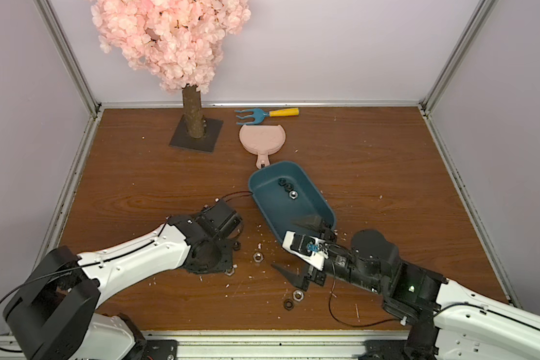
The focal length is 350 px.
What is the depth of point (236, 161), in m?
1.083
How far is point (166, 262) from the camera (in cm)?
56.7
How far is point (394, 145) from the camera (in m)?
1.133
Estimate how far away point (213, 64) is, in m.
0.903
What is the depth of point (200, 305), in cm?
82.6
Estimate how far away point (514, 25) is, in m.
0.969
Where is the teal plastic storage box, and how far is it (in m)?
(279, 191), 1.013 m
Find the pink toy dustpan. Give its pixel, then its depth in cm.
(263, 141), 112.8 cm
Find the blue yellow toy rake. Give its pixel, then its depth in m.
(258, 115), 1.204 m
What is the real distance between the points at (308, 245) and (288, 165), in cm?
42.0
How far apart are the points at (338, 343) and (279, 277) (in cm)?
18.7
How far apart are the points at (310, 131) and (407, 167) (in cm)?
31.1
